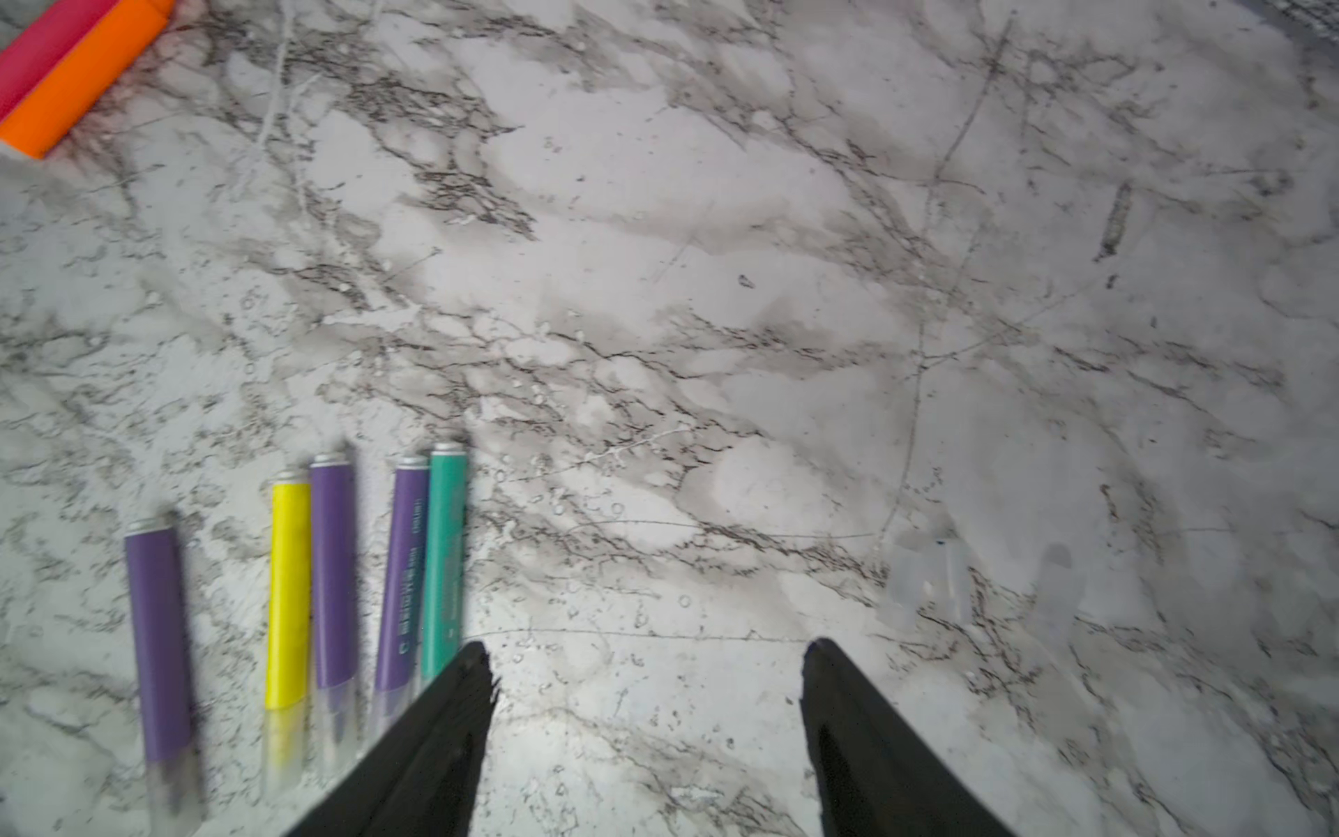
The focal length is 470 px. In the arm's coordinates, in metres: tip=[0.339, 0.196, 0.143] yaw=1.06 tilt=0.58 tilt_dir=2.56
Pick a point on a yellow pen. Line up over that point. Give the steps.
Yellow pen: pixel (290, 542)
Spot straight below the gripper: (641, 551)
Offset right in the picture ≈ -0.163 m
Offset up in the picture ≈ 0.004 m
Picture right, in the arm's axes = (cos(yaw), sin(yaw)) = (cos(1.06), sin(1.06)) = (0.489, 0.872)
Picture up, in the arm's axes = (-sin(yaw), cos(yaw)) = (-0.872, 0.489)
Move = offset right × picture right + offset up × picture up = -0.163 × (0.489, 0.872) + 0.004 × (-0.872, 0.489) = (-0.083, -0.140) m
Goal = tip + move = (0.339, 0.196) + (-0.083, -0.140) = (0.256, 0.056) m
Distance to move = √((-0.083)² + (-0.140)²) = 0.163 m
Lined up before moving (within 0.02 m)? 0.163 ≥ 0.02, so no
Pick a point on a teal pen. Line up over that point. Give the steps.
Teal pen: pixel (443, 573)
Spot straight below the gripper: (641, 551)
Offset right in the picture ≈ -0.092 m
Offset up in the picture ≈ -0.009 m
Picture right, in the arm's axes = (cos(yaw), sin(yaw)) = (cos(1.06), sin(1.06)) = (0.489, 0.872)
Picture up, in the arm's axes = (-sin(yaw), cos(yaw)) = (-0.872, 0.489)
Move = offset right × picture right + offset up × picture up = -0.092 × (0.489, 0.872) + (-0.009) × (-0.872, 0.489) = (-0.037, -0.085) m
Goal = tip + move = (0.339, 0.196) + (-0.037, -0.085) = (0.302, 0.111) m
Distance to move = √((-0.037)² + (-0.085)²) = 0.093 m
Lined up before moving (within 0.02 m)? 0.093 ≥ 0.02, so no
